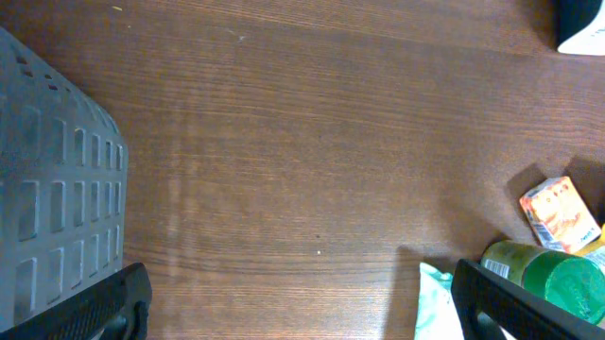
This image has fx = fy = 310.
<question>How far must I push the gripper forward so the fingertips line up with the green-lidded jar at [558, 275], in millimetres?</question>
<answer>About 130 mm.</answer>
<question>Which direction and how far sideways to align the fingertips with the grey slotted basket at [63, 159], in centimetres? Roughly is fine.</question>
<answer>Left 14 cm.</answer>
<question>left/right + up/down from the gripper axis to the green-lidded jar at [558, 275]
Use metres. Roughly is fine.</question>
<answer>Right 0.23 m and down 0.13 m.</answer>
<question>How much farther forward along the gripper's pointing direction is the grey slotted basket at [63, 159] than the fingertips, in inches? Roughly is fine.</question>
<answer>About 4 in.</answer>
